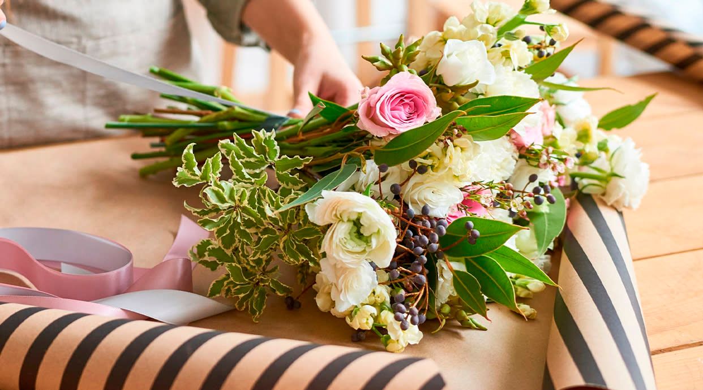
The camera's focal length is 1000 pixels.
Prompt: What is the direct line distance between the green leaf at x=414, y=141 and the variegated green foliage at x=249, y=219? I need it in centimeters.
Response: About 14.0 centimeters

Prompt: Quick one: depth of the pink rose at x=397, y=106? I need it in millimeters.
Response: About 744 millimeters

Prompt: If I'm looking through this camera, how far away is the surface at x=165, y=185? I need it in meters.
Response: About 1.037 meters

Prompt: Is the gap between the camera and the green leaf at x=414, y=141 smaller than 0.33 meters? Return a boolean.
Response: False

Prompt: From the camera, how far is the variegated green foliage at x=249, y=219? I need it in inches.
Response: About 30.3 inches

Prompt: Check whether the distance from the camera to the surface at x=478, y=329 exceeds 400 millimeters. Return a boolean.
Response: True

